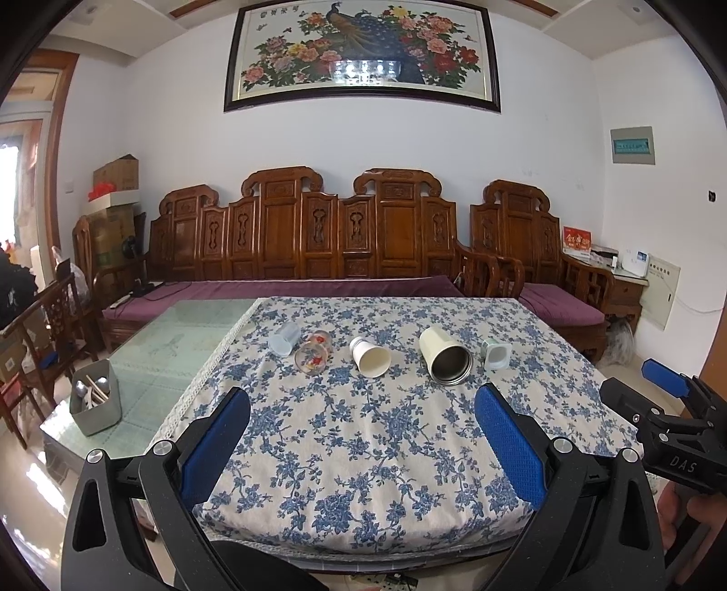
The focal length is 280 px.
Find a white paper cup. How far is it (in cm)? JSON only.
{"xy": [370, 357], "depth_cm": 56.0}
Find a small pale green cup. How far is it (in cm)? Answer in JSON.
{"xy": [496, 353], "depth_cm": 57.3}
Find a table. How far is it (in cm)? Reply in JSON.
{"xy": [173, 346], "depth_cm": 65.9}
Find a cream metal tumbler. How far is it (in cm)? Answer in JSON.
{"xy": [443, 357], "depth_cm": 55.5}
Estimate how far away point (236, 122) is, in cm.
140.3
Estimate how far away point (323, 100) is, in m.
1.374
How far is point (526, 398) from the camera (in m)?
0.478
